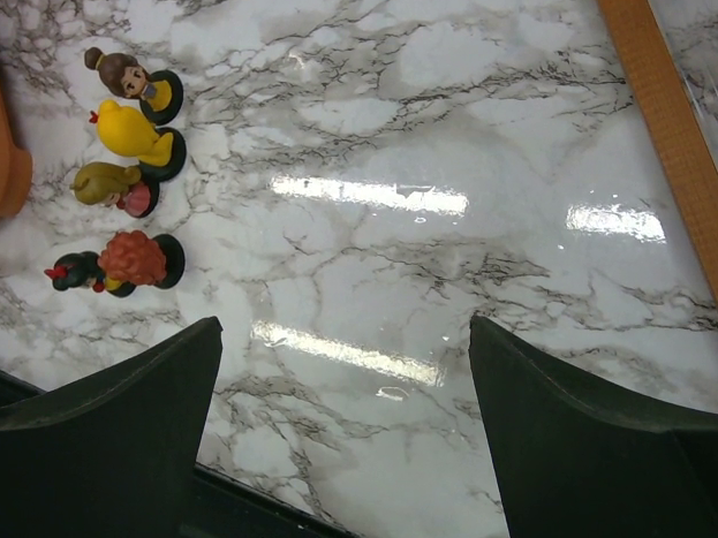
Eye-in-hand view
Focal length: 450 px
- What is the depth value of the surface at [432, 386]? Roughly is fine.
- 0.30 meters
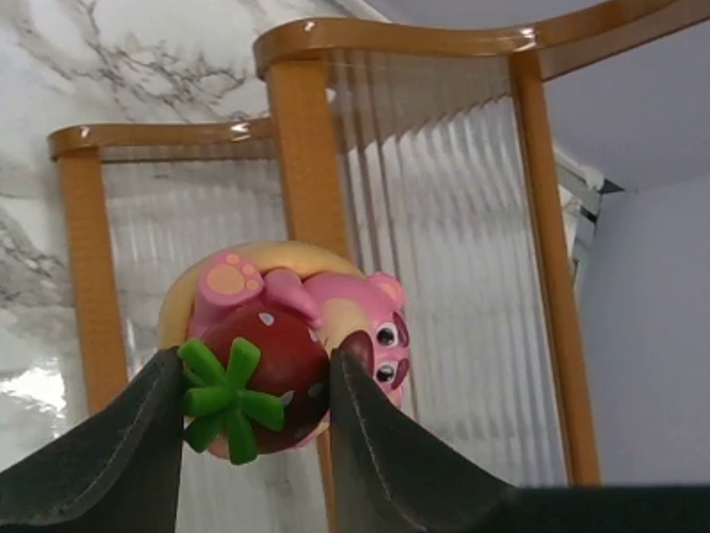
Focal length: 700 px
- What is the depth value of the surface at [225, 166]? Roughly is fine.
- 0.40 meters
